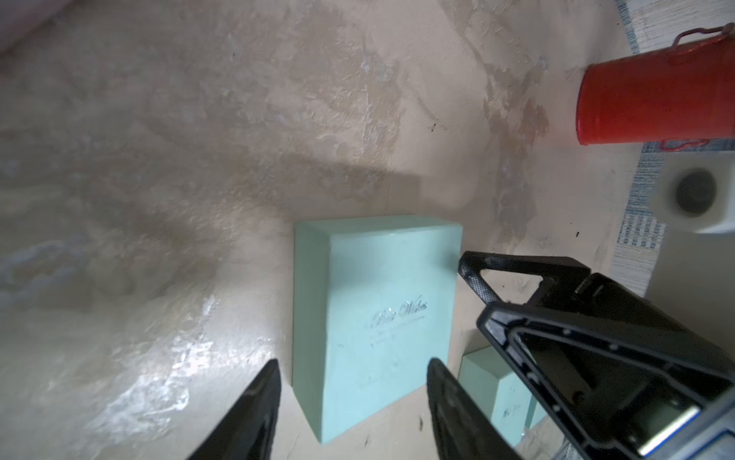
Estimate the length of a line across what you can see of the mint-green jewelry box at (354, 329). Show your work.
Real span ≈ 9.3 cm
Opposite edges: (292, 328), (451, 331)
Span in the image = sqrt((451 - 292)^2 + (331 - 328)^2) = 159 px
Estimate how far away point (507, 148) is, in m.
0.231
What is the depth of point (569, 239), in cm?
36.8
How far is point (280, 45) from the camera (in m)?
0.112
